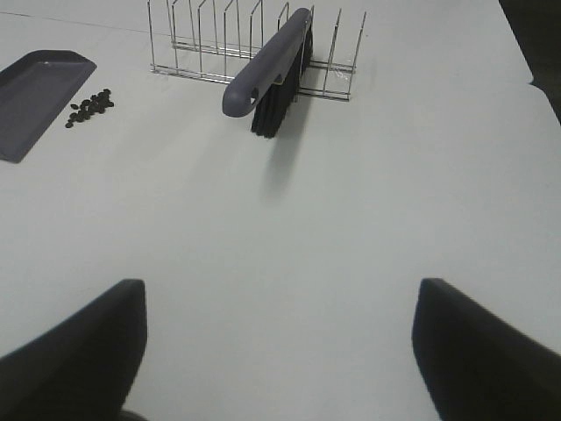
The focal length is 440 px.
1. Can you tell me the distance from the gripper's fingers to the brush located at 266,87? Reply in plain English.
The distance from the fingertips to the brush located at 266,87 is 35.1 cm.
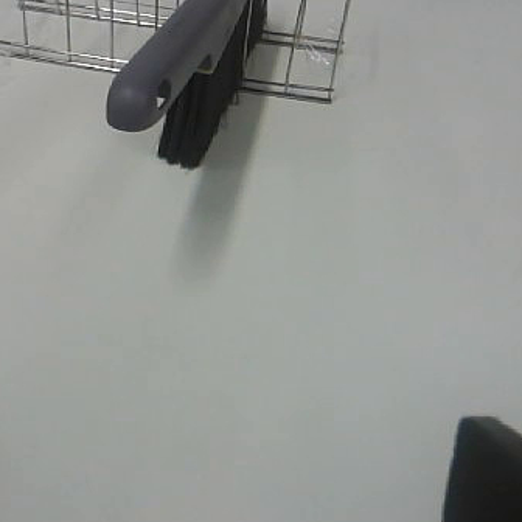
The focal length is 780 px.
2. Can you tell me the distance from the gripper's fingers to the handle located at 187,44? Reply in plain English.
The distance from the fingertips to the handle located at 187,44 is 36.5 cm.
